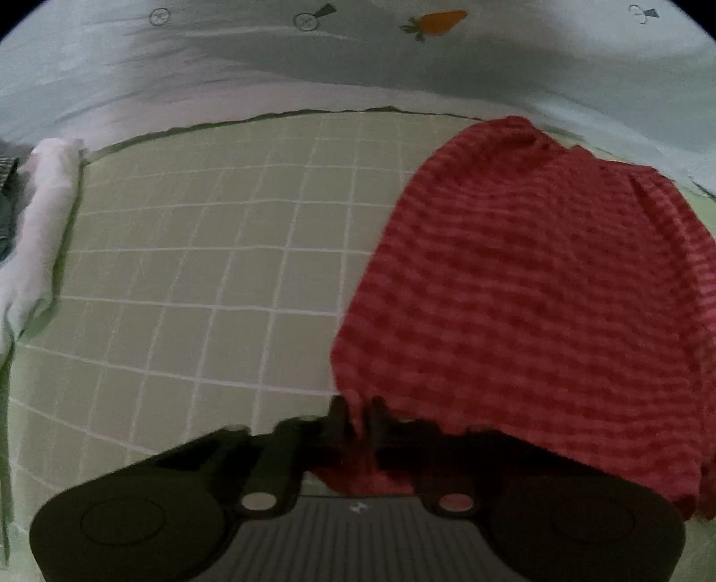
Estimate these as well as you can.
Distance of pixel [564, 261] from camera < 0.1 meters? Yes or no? No
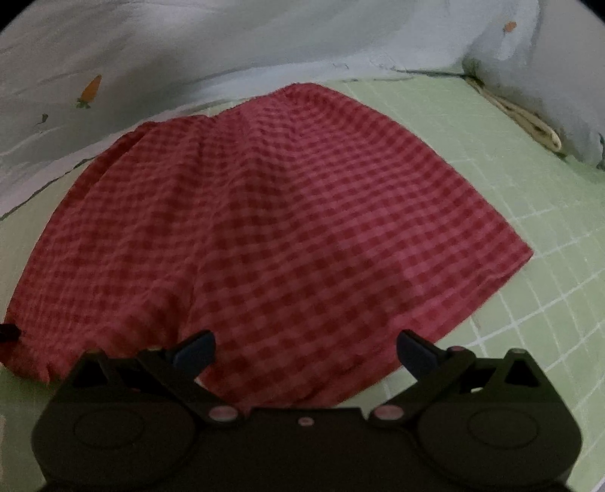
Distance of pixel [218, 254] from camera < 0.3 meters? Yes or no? Yes
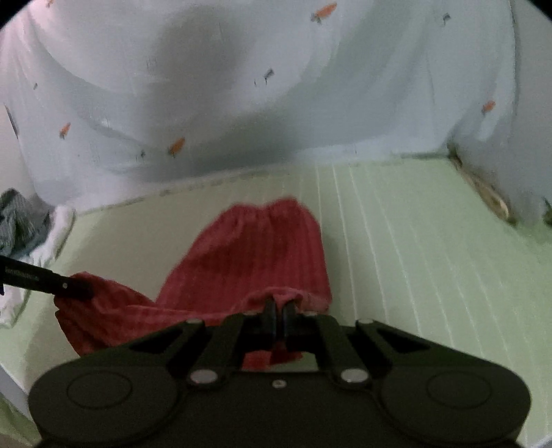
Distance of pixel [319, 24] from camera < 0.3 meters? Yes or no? No
